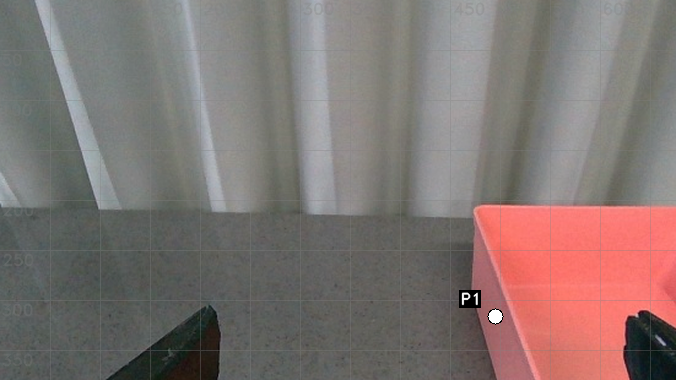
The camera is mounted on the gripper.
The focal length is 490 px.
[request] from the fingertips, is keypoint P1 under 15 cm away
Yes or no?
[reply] No.
